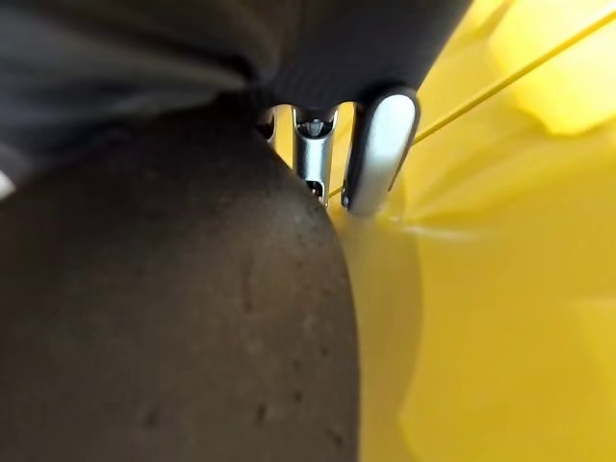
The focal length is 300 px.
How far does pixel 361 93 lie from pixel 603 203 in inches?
4.92

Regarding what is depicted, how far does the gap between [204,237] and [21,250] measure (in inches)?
0.94

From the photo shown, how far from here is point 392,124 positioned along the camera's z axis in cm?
8.4

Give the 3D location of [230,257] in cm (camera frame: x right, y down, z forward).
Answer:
(-1.1, 0.2, 5.4)

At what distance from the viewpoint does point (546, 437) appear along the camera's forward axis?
11.0cm

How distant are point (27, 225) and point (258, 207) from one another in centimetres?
3.6

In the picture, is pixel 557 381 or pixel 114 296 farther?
pixel 557 381

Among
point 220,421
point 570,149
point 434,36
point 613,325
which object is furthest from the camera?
point 570,149

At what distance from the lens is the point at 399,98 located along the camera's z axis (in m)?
0.077

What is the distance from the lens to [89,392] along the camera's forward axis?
0.036 metres

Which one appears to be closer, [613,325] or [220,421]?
[220,421]

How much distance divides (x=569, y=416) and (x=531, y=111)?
0.459 feet

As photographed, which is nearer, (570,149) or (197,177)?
(197,177)

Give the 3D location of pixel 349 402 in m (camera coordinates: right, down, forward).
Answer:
(0.010, 0.029, 0.056)

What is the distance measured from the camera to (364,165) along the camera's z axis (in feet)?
0.322

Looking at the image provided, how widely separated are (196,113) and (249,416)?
5.6cm

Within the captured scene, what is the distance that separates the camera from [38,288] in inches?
1.50

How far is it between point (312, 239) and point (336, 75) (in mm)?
37

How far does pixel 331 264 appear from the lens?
7.0 centimetres

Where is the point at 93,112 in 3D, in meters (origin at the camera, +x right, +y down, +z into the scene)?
(-0.032, -0.021, 0.049)

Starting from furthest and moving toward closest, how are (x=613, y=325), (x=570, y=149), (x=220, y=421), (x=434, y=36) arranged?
(x=570, y=149)
(x=613, y=325)
(x=434, y=36)
(x=220, y=421)

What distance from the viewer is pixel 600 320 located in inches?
4.46

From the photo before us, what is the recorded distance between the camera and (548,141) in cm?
14.8
